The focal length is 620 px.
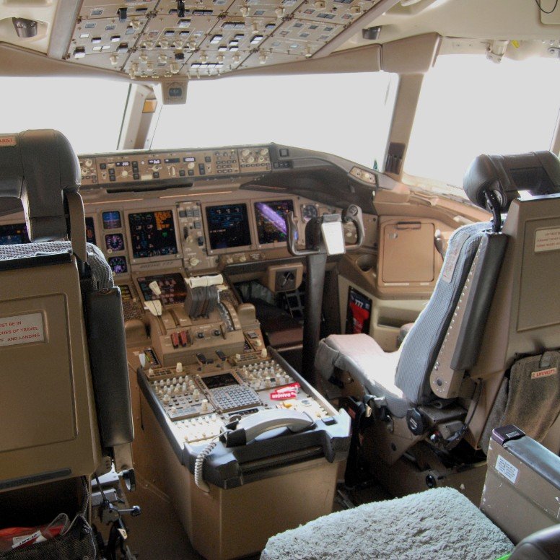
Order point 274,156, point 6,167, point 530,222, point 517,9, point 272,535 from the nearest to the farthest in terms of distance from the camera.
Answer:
point 6,167, point 530,222, point 272,535, point 517,9, point 274,156

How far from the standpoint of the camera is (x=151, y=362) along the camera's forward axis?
3.07 meters

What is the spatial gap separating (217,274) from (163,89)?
1011 mm

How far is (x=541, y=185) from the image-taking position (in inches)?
82.5

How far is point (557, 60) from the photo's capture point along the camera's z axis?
3.41 metres

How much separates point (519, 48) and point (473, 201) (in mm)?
1681

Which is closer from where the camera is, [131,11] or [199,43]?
[131,11]

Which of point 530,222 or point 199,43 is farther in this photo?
point 199,43

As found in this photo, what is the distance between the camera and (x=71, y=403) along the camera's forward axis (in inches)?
62.5

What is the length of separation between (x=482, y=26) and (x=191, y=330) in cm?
207

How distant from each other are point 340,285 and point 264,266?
1.84ft

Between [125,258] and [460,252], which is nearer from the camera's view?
[460,252]

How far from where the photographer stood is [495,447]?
176cm

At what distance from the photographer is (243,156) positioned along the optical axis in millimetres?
3367

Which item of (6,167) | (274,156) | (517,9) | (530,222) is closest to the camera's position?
(6,167)

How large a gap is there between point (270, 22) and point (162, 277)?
1.63 meters

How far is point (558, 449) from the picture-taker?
2465mm

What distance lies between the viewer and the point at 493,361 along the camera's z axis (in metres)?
2.11

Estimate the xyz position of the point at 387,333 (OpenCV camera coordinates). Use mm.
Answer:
(643, 320, 3672)

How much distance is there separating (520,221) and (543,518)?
89cm

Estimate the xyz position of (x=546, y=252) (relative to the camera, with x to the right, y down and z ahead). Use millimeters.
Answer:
(873, -89, 2018)

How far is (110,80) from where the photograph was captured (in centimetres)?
302

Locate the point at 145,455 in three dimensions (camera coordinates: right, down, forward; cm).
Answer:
(-64, 83, 293)
